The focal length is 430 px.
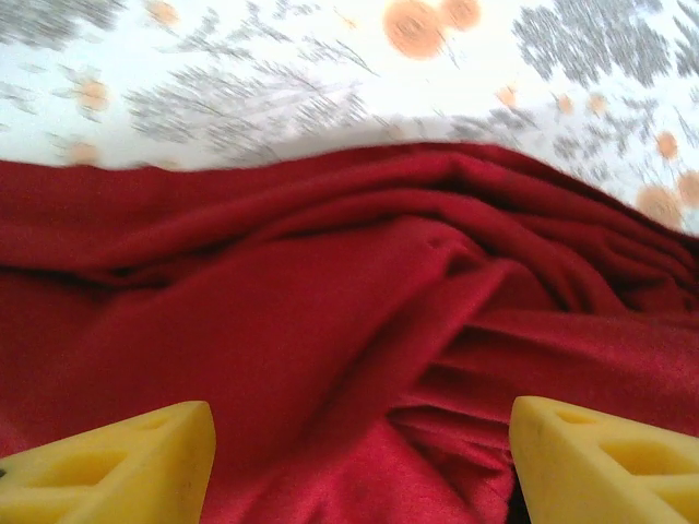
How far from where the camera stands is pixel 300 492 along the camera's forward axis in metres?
0.132

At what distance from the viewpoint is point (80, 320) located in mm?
194

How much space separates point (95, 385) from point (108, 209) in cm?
8.7

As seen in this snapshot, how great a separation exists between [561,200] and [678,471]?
15.8 centimetres

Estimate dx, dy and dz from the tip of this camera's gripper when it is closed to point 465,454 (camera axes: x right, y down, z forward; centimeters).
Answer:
(4.1, 3.8, 6.6)

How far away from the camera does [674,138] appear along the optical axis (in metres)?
0.322

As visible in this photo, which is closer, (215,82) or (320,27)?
(215,82)

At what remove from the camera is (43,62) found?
21.8 centimetres

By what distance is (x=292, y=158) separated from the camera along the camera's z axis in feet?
0.778

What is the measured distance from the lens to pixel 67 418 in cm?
16.6

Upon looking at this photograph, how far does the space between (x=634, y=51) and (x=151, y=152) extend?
1.168 feet

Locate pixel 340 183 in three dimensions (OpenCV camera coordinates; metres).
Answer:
(-0.006, -0.036, 0.194)

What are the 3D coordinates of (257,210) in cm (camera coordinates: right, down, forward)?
(-4.4, -2.4, 19.3)

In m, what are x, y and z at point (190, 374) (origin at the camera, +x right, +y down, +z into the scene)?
(-0.061, 0.042, 0.160)

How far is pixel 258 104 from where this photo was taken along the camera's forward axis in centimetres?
24.3

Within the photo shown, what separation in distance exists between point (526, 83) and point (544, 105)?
0.064 feet

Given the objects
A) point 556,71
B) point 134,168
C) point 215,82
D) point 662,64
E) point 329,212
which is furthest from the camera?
point 662,64

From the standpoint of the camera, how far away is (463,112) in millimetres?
277

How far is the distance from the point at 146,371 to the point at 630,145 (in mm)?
344

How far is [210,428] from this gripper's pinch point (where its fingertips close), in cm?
3.4

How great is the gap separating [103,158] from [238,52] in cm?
9.7

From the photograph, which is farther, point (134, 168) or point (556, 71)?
point (556, 71)

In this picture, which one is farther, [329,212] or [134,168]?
[134,168]

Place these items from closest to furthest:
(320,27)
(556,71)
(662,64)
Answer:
1. (320,27)
2. (556,71)
3. (662,64)

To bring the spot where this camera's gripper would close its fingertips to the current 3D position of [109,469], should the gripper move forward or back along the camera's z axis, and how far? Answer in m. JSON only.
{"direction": "back", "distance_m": 0.023}

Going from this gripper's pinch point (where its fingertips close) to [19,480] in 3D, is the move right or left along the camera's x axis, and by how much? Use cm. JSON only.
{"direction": "left", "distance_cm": 5.1}

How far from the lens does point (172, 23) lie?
238 millimetres
